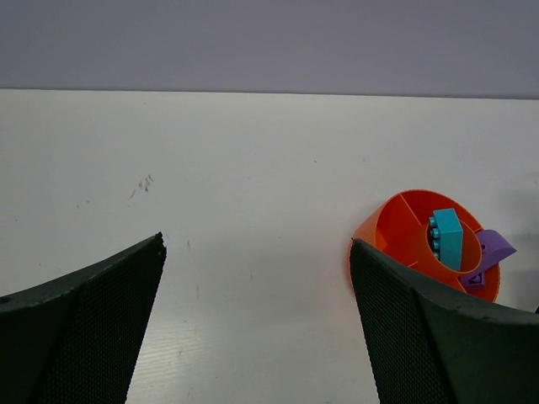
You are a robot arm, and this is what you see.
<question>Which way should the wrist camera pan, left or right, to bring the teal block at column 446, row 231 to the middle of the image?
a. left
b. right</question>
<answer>b.</answer>
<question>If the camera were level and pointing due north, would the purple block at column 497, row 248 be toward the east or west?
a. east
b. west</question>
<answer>a.</answer>
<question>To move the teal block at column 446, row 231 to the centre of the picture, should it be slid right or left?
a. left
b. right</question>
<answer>a.</answer>
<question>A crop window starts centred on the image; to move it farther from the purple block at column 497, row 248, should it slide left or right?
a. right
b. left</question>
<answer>b.</answer>
